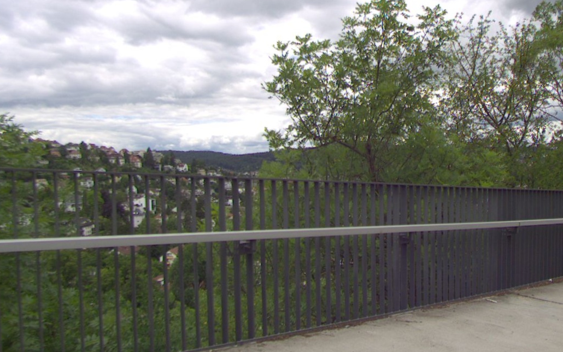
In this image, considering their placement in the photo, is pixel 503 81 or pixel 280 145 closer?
pixel 280 145

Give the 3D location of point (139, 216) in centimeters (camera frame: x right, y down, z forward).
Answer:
(-97, 27, 385)

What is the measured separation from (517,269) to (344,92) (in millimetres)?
3768

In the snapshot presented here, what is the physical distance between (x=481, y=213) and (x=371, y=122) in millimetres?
2521

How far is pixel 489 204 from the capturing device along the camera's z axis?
6.45 metres

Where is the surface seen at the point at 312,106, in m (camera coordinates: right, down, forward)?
(0.48, -1.00, 8.13)

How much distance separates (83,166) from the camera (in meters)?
3.70

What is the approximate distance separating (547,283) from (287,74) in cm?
455

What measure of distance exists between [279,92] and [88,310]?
108 ft

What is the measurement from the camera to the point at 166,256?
13.4 feet

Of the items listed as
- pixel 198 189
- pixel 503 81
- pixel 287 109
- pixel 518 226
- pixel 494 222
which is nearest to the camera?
pixel 198 189

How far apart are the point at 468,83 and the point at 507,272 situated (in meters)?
5.38

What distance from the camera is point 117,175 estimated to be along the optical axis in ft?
12.5

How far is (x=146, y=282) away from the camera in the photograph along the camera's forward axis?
6781mm

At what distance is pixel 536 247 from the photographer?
23.8 ft

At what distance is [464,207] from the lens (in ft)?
20.3

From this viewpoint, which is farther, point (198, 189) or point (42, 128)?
point (42, 128)

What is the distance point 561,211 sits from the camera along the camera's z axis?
770 centimetres

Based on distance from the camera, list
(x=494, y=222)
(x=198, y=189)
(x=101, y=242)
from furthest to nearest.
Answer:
1. (x=494, y=222)
2. (x=198, y=189)
3. (x=101, y=242)

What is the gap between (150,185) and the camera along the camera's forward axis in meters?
3.94

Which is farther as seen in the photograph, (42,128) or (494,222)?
(494,222)

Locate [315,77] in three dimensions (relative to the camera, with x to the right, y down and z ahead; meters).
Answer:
(0.55, -1.50, 8.67)

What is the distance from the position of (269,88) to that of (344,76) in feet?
3.83
